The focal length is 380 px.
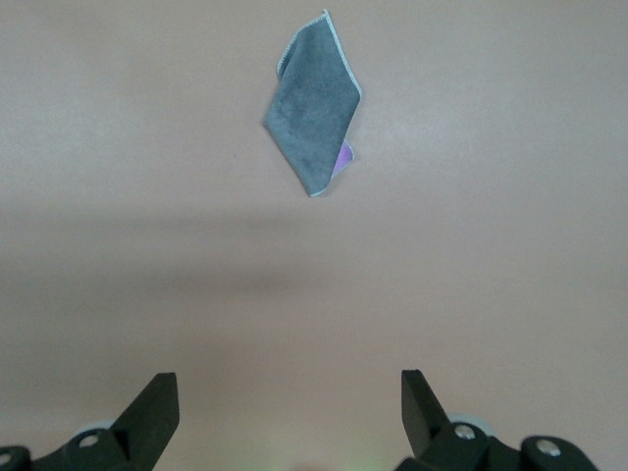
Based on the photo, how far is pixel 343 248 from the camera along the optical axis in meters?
0.616

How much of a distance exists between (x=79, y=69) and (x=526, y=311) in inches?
31.83

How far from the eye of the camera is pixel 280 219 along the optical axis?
611mm

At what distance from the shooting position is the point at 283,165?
0.597 metres

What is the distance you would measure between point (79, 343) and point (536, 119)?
83.7 cm

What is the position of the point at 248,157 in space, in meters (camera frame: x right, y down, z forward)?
(-0.106, -0.125, 0.596)

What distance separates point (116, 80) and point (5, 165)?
0.233m

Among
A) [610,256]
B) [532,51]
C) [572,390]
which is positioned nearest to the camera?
[532,51]

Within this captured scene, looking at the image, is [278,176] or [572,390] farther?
[572,390]

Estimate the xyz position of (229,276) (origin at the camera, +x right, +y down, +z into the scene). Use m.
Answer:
(-0.144, 0.065, 0.630)

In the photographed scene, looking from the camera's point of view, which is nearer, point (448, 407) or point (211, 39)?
point (211, 39)

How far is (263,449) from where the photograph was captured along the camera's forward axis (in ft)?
2.249

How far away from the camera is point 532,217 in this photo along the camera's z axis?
59.7cm

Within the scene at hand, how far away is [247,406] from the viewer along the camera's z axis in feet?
2.201

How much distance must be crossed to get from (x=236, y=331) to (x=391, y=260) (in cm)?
28.6

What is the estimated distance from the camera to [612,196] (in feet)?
1.925

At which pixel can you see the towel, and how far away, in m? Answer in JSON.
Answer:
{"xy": [314, 108], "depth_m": 0.570}

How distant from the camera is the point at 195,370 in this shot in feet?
2.171
